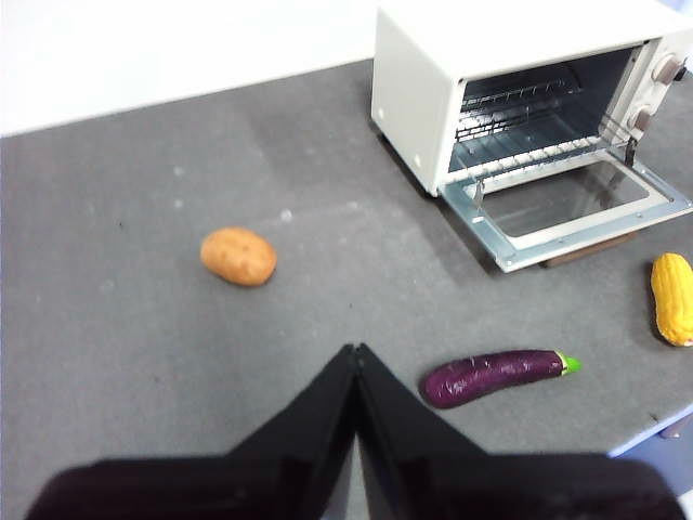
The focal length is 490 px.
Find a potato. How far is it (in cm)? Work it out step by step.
Location: (234, 254)
Opposite edges: (204, 238), (272, 272)
Apparent size = sqrt((272 - 204)^2 + (272 - 238)^2) = 76 px
True size ≈ 8.9 cm
Distance = focal length * true size / apparent size = 490 * 8.9 / 76 = 57.4 cm
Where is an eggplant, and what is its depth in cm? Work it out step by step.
Location: (458, 381)
Opposite edges: (421, 393), (561, 352)
Apparent size = sqrt((561 - 421)^2 + (393 - 352)^2) = 146 px
True size ≈ 15.1 cm
Distance = focal length * true size / apparent size = 490 * 15.1 / 146 = 50.7 cm
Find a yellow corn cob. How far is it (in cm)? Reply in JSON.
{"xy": [672, 275], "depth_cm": 56.4}
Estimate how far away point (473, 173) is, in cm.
65.7
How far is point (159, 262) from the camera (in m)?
0.600
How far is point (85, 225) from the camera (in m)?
0.636
